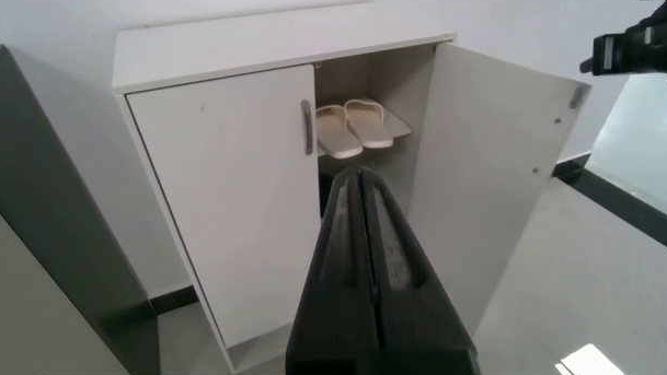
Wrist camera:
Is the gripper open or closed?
Closed
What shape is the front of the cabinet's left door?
Rectangular
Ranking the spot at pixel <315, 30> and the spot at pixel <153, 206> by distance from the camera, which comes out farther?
spot at pixel <153, 206>
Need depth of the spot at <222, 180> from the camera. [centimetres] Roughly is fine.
54
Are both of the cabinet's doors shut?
No
